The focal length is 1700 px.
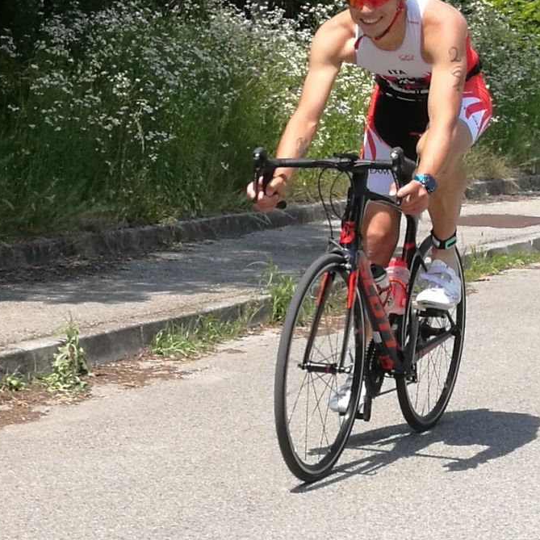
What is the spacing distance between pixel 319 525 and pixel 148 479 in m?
0.88

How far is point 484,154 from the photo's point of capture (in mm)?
18972

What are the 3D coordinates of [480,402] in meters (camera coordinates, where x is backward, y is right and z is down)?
(-8.07, 0.99, 0.62)

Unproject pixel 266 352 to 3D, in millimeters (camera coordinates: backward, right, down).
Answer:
(-9368, -18, 453)

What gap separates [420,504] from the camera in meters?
6.21

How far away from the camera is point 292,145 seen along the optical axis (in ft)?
21.1

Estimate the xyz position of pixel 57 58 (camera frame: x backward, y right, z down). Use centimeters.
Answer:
(-1385, -173, -172)

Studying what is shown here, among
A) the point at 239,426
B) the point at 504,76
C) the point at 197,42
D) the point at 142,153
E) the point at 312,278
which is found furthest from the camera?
the point at 504,76

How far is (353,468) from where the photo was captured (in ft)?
22.1

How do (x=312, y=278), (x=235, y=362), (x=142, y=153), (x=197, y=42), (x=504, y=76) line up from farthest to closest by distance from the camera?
(x=504, y=76) > (x=197, y=42) > (x=142, y=153) > (x=235, y=362) > (x=312, y=278)

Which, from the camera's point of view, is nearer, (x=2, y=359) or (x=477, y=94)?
(x=477, y=94)

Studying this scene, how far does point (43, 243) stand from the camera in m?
11.4

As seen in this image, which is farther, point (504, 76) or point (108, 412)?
point (504, 76)

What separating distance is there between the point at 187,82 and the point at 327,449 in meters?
8.65

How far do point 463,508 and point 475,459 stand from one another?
790 millimetres

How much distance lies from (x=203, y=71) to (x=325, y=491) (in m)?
9.41

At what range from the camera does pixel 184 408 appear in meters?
7.86

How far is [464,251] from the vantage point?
509 inches

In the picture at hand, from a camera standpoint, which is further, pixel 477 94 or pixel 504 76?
pixel 504 76

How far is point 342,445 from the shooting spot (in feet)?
22.0

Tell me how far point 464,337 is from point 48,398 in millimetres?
2594

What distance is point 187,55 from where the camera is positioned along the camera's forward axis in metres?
15.3

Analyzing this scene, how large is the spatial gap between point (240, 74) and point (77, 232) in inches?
177
